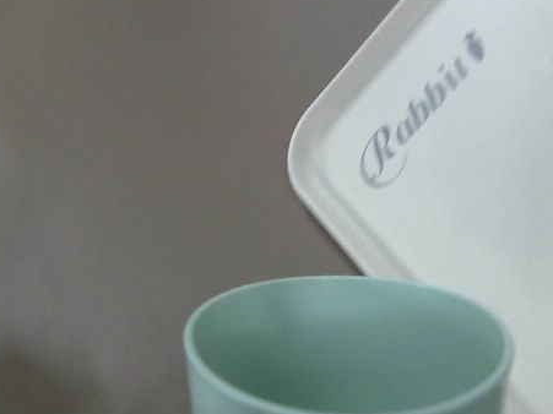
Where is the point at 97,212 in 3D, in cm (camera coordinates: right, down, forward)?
(-12.6, 0.4, 40.8)

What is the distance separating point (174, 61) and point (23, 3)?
0.229 m

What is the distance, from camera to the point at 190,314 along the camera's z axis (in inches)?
13.25

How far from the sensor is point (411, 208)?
280mm

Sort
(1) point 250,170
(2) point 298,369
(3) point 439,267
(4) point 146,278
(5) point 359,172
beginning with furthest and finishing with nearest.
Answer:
1. (4) point 146,278
2. (1) point 250,170
3. (5) point 359,172
4. (3) point 439,267
5. (2) point 298,369

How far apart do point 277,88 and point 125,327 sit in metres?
0.177

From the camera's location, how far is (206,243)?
346 mm

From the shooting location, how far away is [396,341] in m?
0.175

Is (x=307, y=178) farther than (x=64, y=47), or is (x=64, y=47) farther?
(x=64, y=47)

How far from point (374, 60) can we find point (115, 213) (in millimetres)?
203

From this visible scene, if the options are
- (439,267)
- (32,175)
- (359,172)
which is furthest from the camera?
(32,175)

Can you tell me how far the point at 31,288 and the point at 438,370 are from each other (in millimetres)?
336

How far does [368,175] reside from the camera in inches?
11.72

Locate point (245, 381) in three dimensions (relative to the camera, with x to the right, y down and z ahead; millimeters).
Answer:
(-9, 50, 162)

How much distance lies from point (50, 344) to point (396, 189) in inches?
10.39

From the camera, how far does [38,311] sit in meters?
0.412

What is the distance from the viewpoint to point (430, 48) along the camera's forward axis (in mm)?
298

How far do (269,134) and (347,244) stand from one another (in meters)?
0.093

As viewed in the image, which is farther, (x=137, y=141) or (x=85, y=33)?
(x=85, y=33)

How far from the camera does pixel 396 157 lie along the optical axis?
11.49 inches

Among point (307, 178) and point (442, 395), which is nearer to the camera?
point (442, 395)

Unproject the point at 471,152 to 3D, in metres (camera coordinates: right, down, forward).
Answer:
(0.093, -0.026, 0.271)

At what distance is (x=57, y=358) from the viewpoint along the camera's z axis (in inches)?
15.30
